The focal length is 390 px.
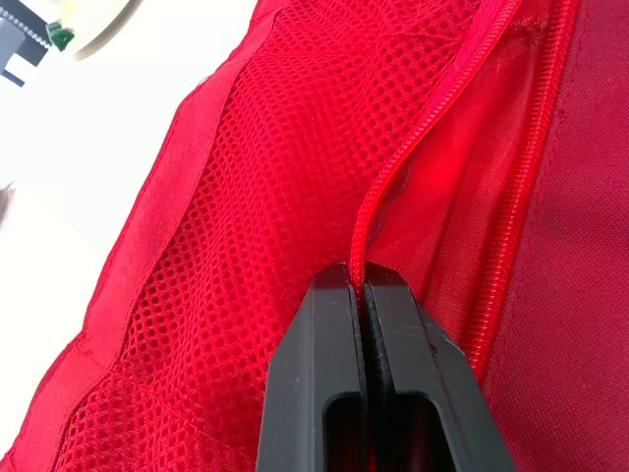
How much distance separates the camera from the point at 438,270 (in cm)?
10.6

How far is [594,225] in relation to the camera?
3.63 inches

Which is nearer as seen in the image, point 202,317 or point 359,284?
point 359,284

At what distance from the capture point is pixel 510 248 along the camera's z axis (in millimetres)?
96

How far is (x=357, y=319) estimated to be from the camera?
69mm

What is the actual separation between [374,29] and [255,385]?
11.1cm

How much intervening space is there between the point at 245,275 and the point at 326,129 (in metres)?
0.049

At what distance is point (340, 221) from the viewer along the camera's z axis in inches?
4.14

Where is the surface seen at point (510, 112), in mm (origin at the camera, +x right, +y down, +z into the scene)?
(55, -35, 109)

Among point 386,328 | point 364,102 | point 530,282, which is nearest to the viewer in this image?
point 386,328

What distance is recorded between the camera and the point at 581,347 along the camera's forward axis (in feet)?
0.276

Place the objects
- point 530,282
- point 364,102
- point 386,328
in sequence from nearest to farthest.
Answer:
1. point 386,328
2. point 530,282
3. point 364,102

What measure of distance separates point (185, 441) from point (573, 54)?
14.4 cm

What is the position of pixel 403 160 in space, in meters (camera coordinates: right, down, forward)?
(0.022, -0.019, 0.098)

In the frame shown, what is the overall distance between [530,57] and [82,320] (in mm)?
187

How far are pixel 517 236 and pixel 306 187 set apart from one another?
0.184 feet

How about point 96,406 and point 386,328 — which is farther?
point 96,406

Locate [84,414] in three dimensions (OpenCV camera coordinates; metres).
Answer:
(-0.067, 0.051, 0.109)

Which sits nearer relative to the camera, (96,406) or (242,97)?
(96,406)

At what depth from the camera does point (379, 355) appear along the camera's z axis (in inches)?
2.50

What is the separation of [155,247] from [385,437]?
0.099m

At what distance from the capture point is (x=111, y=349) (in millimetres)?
118

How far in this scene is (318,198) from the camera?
0.107m
